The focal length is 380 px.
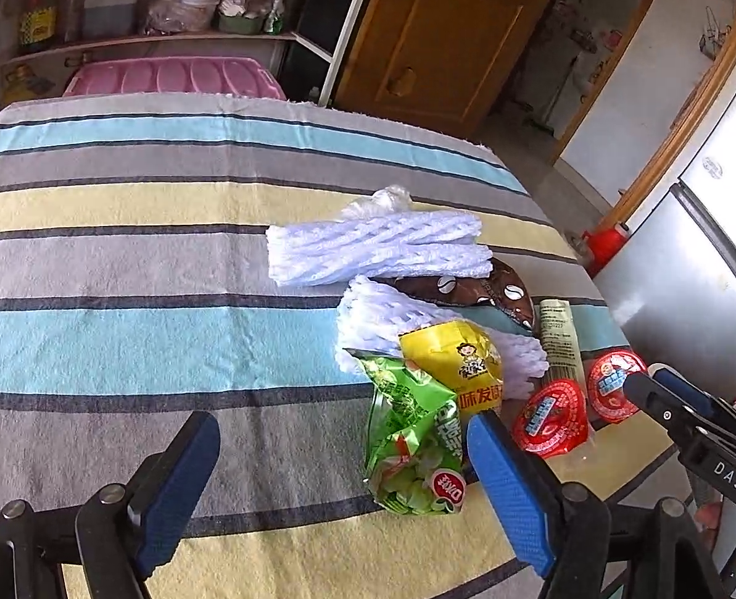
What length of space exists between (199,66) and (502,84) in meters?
1.270

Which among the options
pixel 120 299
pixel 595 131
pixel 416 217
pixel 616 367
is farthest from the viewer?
pixel 595 131

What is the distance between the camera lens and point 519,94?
2903 millimetres

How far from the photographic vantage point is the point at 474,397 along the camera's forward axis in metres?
0.145

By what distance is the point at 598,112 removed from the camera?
6.577 ft

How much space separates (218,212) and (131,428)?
13.7 cm

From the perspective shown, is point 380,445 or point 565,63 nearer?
point 380,445

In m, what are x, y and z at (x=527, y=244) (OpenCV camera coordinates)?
(0.146, -0.050, 0.322)

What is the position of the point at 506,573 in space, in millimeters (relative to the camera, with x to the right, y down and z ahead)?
(67, 125, 133)

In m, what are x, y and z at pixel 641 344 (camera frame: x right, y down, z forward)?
(0.675, 0.104, 0.749)

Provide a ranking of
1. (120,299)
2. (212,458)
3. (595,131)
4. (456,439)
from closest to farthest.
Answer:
(212,458) < (456,439) < (120,299) < (595,131)

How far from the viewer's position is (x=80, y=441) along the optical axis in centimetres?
10.9

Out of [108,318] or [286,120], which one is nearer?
[108,318]

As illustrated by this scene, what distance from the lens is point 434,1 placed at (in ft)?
3.119

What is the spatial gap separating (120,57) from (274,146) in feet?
3.254

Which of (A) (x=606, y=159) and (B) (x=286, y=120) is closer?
(B) (x=286, y=120)

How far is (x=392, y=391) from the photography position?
131 mm

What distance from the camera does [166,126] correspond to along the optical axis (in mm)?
256

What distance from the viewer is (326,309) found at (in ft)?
0.641

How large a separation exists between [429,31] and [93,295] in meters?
1.337

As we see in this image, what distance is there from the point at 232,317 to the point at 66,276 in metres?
0.094

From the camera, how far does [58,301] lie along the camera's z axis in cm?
13.8

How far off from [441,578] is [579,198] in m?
2.616
